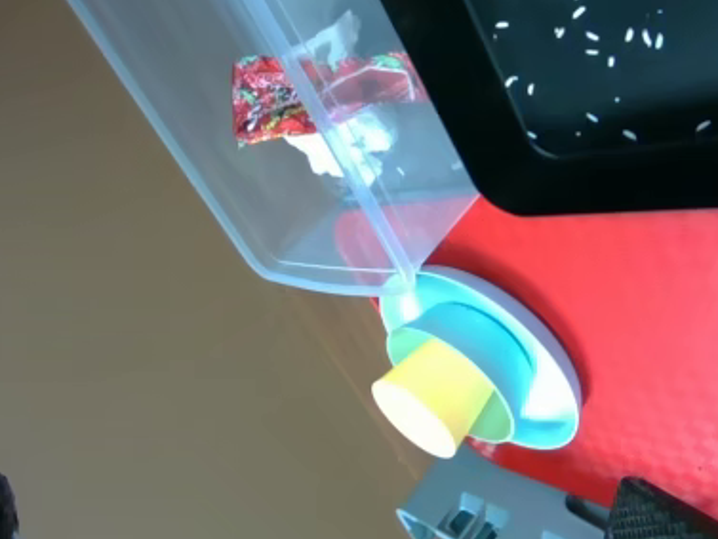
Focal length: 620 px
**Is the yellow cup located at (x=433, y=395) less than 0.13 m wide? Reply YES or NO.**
YES

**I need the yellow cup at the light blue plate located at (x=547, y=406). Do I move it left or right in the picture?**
right

